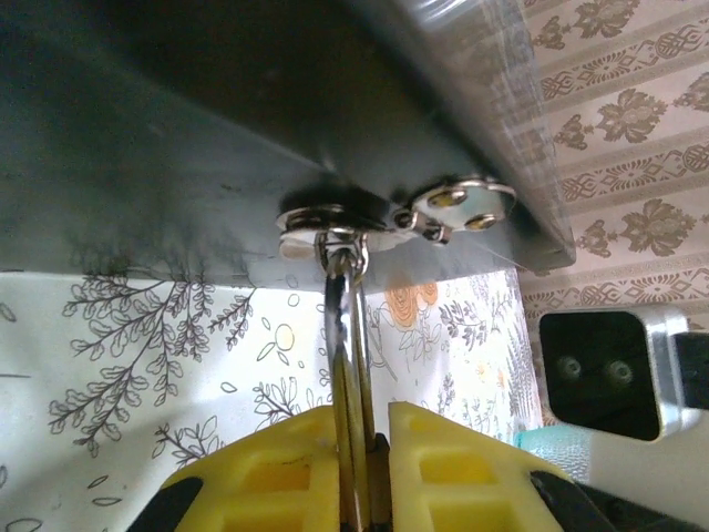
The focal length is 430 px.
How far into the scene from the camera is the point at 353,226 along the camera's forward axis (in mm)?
71

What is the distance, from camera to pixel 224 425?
0.371 feet

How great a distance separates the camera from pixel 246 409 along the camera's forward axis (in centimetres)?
12.1

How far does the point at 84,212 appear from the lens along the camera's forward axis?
62mm

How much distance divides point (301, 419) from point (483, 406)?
262 mm

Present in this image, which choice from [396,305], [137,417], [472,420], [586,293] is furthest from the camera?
[586,293]

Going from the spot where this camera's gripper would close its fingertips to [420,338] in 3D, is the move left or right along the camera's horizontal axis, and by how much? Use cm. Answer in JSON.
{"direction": "right", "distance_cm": 3.2}

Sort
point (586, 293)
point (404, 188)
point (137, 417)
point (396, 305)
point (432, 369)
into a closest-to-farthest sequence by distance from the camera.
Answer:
point (404, 188), point (137, 417), point (396, 305), point (432, 369), point (586, 293)

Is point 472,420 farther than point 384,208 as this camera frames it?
Yes

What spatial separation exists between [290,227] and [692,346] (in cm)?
12.8

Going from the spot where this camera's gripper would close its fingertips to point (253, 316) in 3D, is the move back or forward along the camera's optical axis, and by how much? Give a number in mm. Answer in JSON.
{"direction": "forward", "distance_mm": 36}

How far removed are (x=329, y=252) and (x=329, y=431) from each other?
33 mm

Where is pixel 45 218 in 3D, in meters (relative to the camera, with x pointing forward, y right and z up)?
(0.062, -0.045, 0.007)

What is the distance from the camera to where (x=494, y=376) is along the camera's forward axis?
1.154ft

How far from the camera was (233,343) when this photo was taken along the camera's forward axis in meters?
0.12

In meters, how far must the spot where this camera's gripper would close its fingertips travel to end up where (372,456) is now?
0.02

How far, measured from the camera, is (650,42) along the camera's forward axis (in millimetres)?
516

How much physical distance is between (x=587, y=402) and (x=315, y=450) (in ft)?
0.38

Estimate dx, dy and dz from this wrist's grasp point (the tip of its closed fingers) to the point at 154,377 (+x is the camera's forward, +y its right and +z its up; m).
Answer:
(0.005, -0.049, 0.009)

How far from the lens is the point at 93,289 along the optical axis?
0.09 m

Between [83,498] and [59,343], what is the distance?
30 mm

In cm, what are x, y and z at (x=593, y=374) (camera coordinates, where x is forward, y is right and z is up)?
(14.6, 8.0, -3.7)

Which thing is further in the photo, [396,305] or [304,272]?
[396,305]

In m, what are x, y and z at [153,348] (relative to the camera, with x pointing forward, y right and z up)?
(0.100, -0.048, -0.019)

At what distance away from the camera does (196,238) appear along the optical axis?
80mm

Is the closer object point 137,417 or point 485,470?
point 485,470

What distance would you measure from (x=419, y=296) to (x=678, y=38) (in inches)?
20.23
